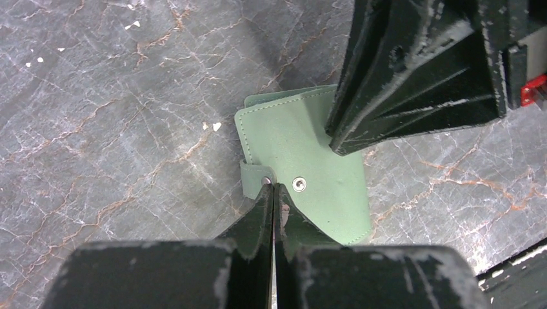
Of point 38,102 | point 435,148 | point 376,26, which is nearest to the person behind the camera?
point 376,26

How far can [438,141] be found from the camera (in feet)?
0.695

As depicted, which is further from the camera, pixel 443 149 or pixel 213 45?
pixel 443 149

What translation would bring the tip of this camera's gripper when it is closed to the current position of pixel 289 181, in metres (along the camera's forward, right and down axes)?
(0.020, 0.009, -0.003)

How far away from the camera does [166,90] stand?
179 millimetres

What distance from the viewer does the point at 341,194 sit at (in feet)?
0.590

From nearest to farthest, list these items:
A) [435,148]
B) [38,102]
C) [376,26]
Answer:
[376,26] → [38,102] → [435,148]

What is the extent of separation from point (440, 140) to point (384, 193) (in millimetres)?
59

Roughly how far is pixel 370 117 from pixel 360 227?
90mm

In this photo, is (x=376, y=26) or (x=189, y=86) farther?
(x=189, y=86)

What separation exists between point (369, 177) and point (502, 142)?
0.114 m

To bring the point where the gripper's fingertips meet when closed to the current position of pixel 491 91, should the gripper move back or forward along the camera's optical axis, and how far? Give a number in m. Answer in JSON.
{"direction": "back", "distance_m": 0.045}

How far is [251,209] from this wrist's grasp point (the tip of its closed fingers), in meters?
0.046

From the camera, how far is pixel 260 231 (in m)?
0.084

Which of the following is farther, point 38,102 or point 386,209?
point 386,209

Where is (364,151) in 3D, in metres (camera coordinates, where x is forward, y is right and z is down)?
(0.204, 0.064, -0.003)

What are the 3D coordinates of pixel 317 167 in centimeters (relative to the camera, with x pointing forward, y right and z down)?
(17.3, 2.4, 0.7)

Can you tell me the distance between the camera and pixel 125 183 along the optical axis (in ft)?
0.604

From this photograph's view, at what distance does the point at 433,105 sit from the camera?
0.389 ft

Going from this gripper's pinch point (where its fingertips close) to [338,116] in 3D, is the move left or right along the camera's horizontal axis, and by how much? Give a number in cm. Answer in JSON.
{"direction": "right", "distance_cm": 3.5}

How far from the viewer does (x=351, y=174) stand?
0.181 meters

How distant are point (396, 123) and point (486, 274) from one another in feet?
0.638

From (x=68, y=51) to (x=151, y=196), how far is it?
0.102 meters

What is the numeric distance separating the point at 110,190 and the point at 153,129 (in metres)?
0.050

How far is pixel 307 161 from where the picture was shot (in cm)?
17.1

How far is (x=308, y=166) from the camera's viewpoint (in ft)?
0.563

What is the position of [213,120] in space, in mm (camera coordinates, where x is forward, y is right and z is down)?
(186, -43, -24)
